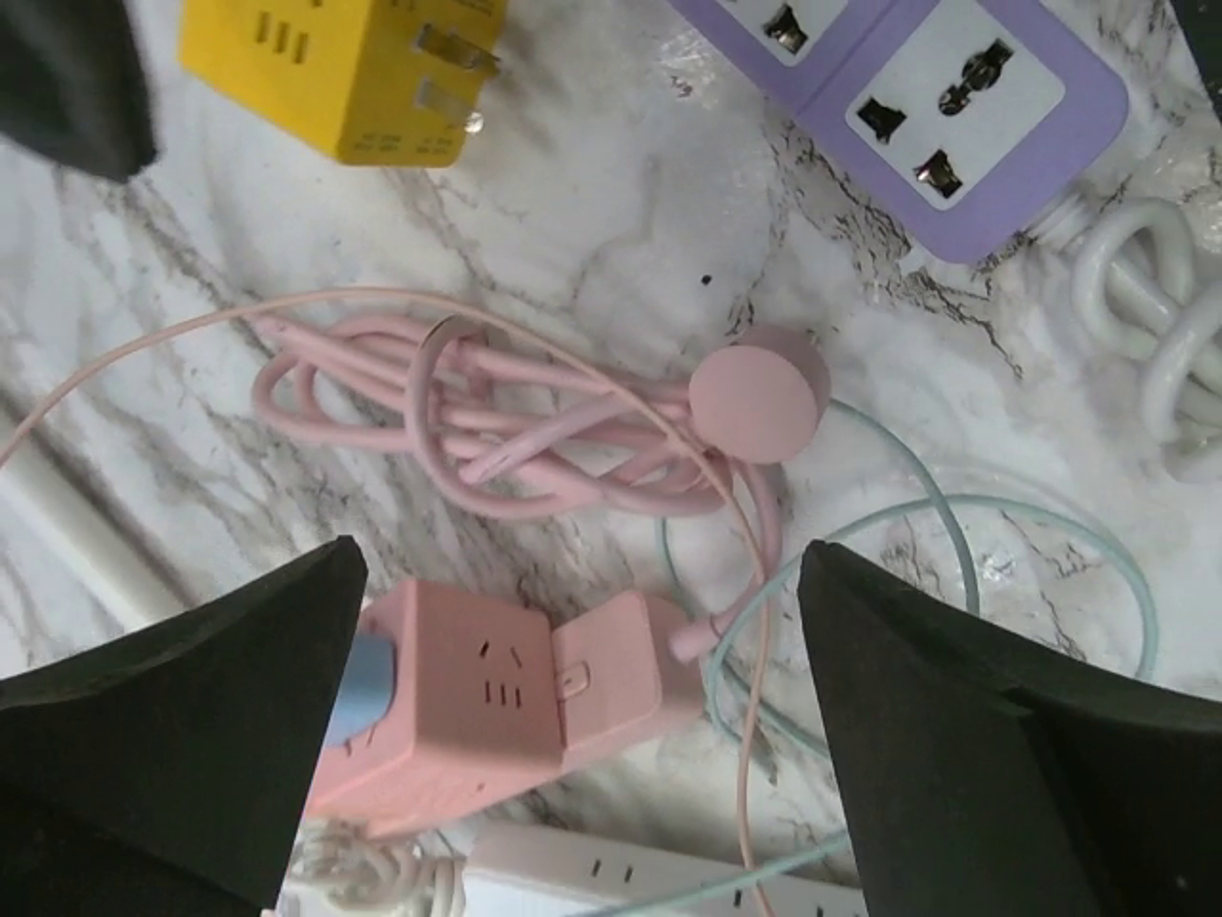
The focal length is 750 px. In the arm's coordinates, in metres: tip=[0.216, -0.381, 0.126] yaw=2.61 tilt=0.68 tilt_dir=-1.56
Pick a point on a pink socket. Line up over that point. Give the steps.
Pink socket: pixel (757, 392)
Going straight down, the gripper lands at: (708, 448)
Gap right in the image ≈ 0.017 m
Gap up in the image ≈ 0.022 m
Image right, in the arm's axes = (cos(yaw), sin(yaw)) = (cos(2.61), sin(2.61)) = (-0.862, 0.507)
Image up, in the arm's axes = (-sin(yaw), cos(yaw)) = (-0.507, -0.862)
Move = gap right × image right + gap up × image up = 0.017 × (-0.862, 0.507) + 0.022 × (-0.507, -0.862) = (-0.026, -0.010) m
Target = tip + move = (0.216, -0.381) + (-0.026, -0.010) = (0.190, -0.391) m
Length of the move = √((-0.026)² + (-0.010)²) = 0.028 m
Lined up already (within 0.02 m)? 0.028 ≥ 0.02, so no
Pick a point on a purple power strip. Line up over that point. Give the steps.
Purple power strip: pixel (821, 86)
Going straight down, the gripper lands at: (708, 448)
Gap right in the image ≈ 0.028 m
Gap up in the image ≈ 0.096 m
Image right, in the arm's axes = (cos(yaw), sin(yaw)) = (cos(2.61), sin(2.61)) = (-0.862, 0.507)
Image up, in the arm's axes = (-sin(yaw), cos(yaw)) = (-0.507, -0.862)
Move = gap right × image right + gap up × image up = 0.028 × (-0.862, 0.507) + 0.096 × (-0.507, -0.862) = (-0.073, -0.069) m
Target = tip + move = (0.216, -0.381) + (-0.073, -0.069) = (0.143, -0.450) m
Length of the move = √((-0.073)² + (-0.069)²) = 0.100 m
Lined up already (within 0.02 m)? 0.100 ≥ 0.02, so no
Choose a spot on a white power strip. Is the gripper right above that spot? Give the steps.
White power strip: pixel (527, 870)
Going straight down, the gripper lands at: (708, 448)
Gap right in the image ≈ -0.063 m
Gap up in the image ≈ -0.173 m
Image right, in the arm's axes = (cos(yaw), sin(yaw)) = (cos(2.61), sin(2.61)) = (-0.862, 0.507)
Image up, in the arm's axes = (-sin(yaw), cos(yaw)) = (-0.507, -0.862)
Move = gap right × image right + gap up × image up = -0.063 × (-0.862, 0.507) + (-0.173) × (-0.507, -0.862) = (0.142, 0.117) m
Target = tip + move = (0.216, -0.381) + (0.142, 0.117) = (0.358, -0.264) m
Length of the move = √(0.142² + 0.117²) = 0.184 m
Lined up (within 0.02 m)? 0.184 ≥ 0.02, so no
